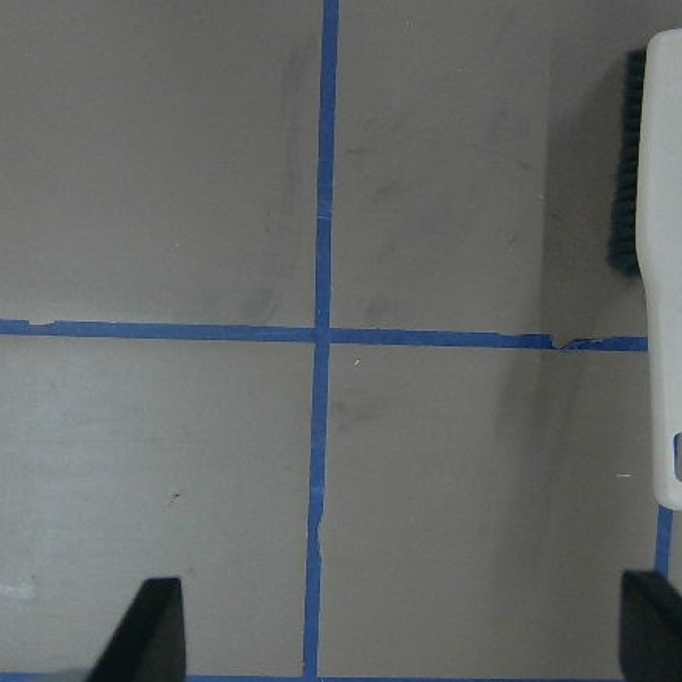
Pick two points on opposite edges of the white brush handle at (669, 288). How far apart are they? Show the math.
True span ≈ 27.3 cm
Endpoints: (663, 504), (677, 30)
Span in the image = sqrt((677 - 663)^2 + (504 - 30)^2) = 474 px
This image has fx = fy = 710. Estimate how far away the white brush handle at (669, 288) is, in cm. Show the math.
Distance from the camera = focal length * true span / span in the image = 710 * 27.3 / 474 = 40.9 cm
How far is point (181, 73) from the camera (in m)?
0.457
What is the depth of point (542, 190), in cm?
47.0
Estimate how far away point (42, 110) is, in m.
0.455
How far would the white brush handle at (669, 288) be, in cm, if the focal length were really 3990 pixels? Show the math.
Distance from the camera = focal length * true span / span in the image = 3990 * 27.3 / 474 = 229.8 cm
